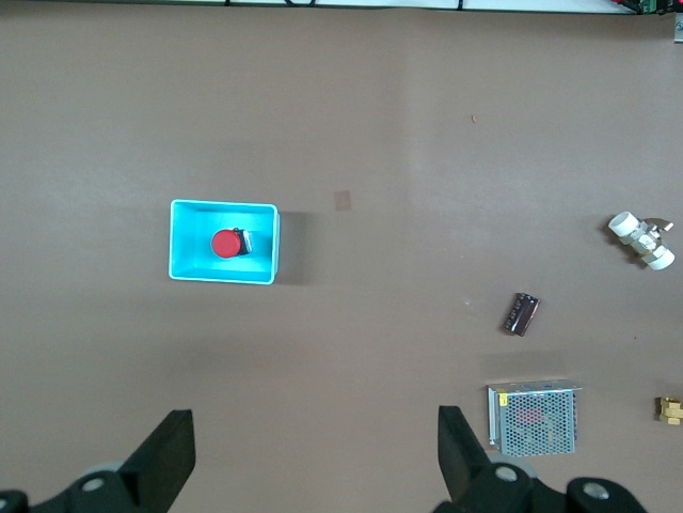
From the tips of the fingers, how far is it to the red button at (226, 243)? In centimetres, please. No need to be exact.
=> about 42 centimetres
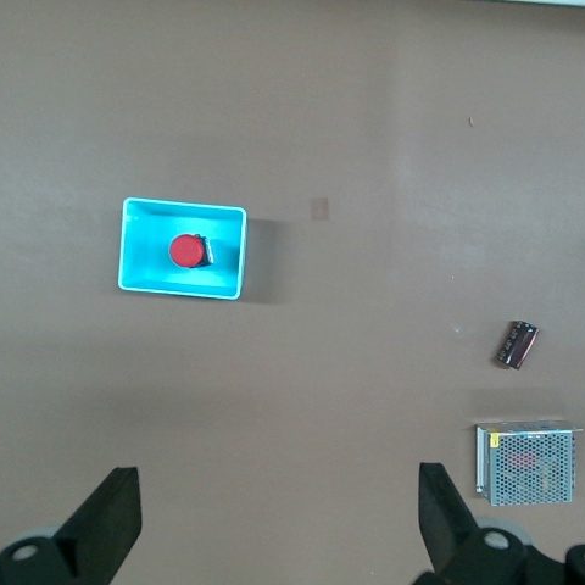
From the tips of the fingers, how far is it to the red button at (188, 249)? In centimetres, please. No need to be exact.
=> about 42 centimetres
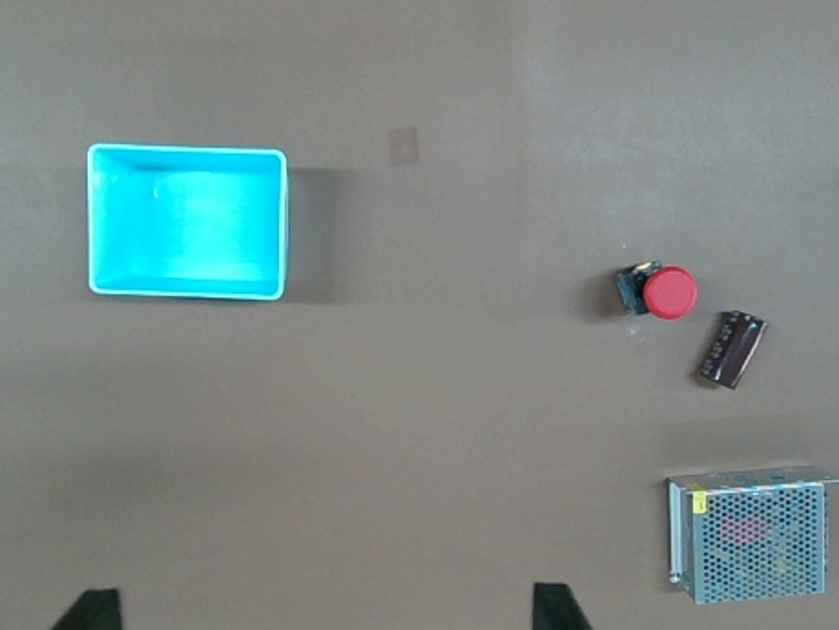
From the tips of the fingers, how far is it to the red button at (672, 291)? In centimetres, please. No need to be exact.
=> about 43 centimetres
